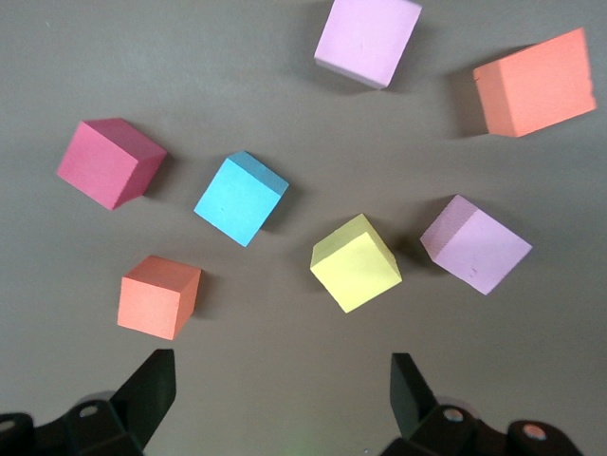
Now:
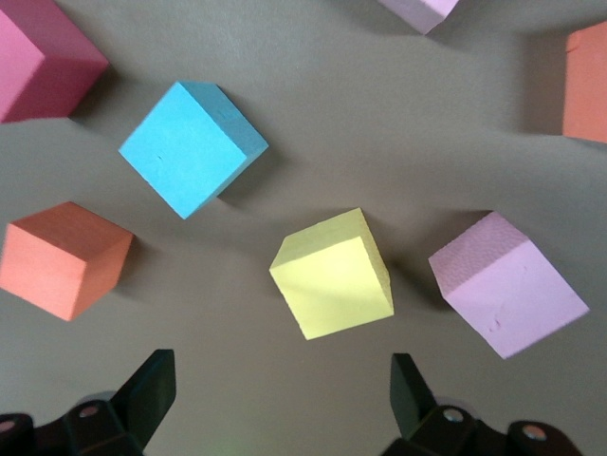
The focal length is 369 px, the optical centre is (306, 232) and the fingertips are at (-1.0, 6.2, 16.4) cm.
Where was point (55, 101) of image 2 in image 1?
[138, 186]
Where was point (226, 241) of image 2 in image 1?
[271, 259]
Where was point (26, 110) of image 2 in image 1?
[124, 198]
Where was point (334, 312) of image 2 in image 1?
[361, 288]
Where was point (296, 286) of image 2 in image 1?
[330, 276]
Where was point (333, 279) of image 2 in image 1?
[355, 265]
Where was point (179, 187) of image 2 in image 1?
[239, 226]
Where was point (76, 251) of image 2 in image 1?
[171, 287]
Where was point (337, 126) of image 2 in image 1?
[333, 161]
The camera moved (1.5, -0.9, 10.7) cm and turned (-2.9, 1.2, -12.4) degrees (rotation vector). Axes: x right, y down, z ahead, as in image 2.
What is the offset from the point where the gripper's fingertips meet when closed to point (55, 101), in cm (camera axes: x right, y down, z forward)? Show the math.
Match in image 1: (138, 186)
Lens distortion: small
Without the rotation = (138, 186) rotated by (2.9, -1.2, 12.4) degrees = (143, 130)
Parallax in x = 143 - 55 = 88 px
Pixels from centre = 143 - 306 = -163 px
Depth = (focal length * move right - pixels from centre * move ahead) / parallax = (369 * 1.5 - (-163) * 10.7) / 88 = (553.5 - (-1744.1)) / 88 = 2297.6 / 88 = 26.1 cm
Right of the camera: about -18.0 cm
Down from the camera: about -9.3 cm
Offset = (right, down, depth) - fingertips = (-18.0, -9.3, 26.1) - (-1.0, 6.2, 16.4) = (-17.0, -15.5, 9.7) cm
If I closed now, would that point be between the fingertips? no
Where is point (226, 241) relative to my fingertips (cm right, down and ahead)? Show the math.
Match in image 1: (271, 259)
Lens distortion: small
Without the rotation = (271, 259) rotated by (2.9, -1.2, 12.4) degrees = (260, 231)
Parallax in x = 260 - 226 = 34 px
Pixels from centre = 260 - 306 = -46 px
Depth = (focal length * move right - pixels from centre * move ahead) / parallax = (369 * 1.5 - (-46) * 10.7) / 34 = (553.5 - (-492.2)) / 34 = 1045.7 / 34 = 30.8 cm
Right of the camera = (x - centre x) * depth / focal length = (226 - 306) * 30.8 / 369 = -6.7 cm
Down from the camera = (y - centre y) * depth / focal length = (241 - 232) * 30.8 / 369 = 0.8 cm
Offset = (right, down, depth) - fingertips = (-6.7, 0.8, 30.8) - (-1.0, 6.2, 16.4) = (-5.7, -5.4, 14.4) cm
If I closed now, would that point be between the fingertips? no
